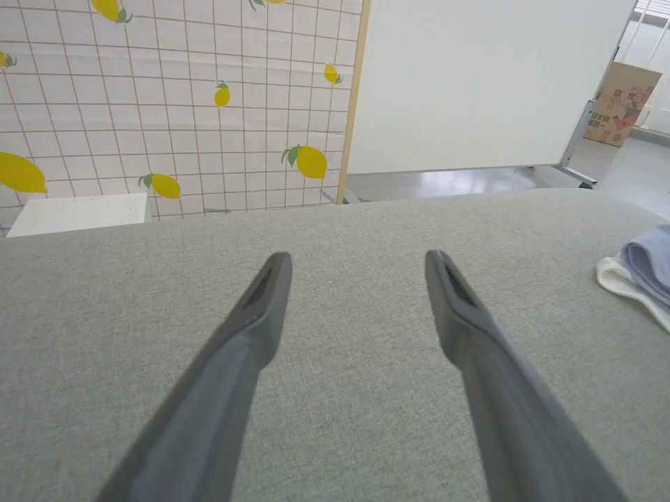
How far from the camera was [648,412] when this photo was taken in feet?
0.628

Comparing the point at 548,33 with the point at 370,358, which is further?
the point at 548,33

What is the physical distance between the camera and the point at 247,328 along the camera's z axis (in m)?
0.079

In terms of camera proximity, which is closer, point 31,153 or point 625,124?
point 31,153

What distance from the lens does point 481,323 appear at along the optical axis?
74mm

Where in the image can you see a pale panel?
[486,77]

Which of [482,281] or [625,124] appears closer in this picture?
[482,281]

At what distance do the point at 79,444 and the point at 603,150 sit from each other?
9.287 ft

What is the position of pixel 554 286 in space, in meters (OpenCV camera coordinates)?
(0.186, 0.030, 0.281)

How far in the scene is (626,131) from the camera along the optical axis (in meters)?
2.184

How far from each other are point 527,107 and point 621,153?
1.445 metres

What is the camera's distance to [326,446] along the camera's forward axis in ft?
0.521

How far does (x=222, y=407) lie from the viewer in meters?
0.064

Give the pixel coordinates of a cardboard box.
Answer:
(621, 104)

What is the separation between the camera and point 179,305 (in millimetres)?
219

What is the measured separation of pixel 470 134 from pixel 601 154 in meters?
1.480

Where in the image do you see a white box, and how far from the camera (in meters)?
(77, 213), 0.667 meters

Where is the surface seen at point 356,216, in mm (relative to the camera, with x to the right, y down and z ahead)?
(22, -36, 348)

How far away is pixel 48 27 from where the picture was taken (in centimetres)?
52.9

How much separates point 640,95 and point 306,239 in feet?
9.483
